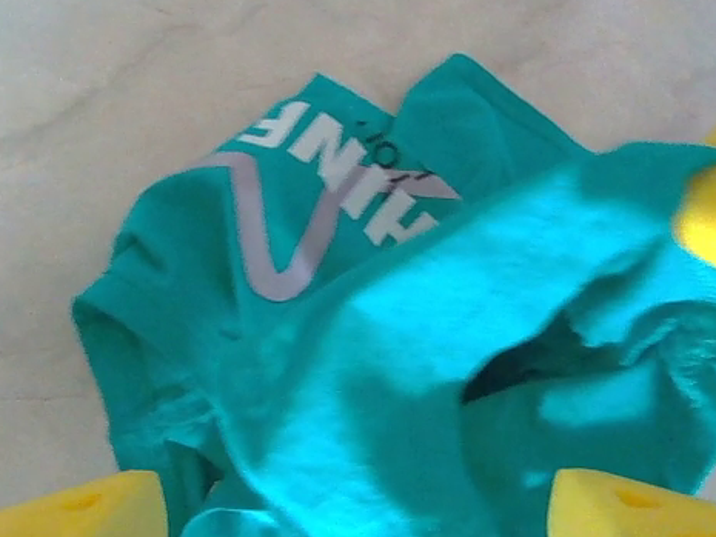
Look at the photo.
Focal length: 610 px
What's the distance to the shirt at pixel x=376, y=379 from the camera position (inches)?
The shirt at pixel x=376, y=379 sits about 5.8 in away.
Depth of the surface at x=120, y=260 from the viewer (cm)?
I'd estimate 26.1 cm.
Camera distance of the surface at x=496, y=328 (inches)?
The surface at x=496, y=328 sits about 5.5 in away.
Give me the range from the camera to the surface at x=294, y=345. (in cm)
I'd estimate 16.0 cm.
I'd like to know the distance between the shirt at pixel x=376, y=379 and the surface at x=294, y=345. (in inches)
About 1.0 in, straight-line.
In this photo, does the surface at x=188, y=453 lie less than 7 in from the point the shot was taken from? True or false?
false
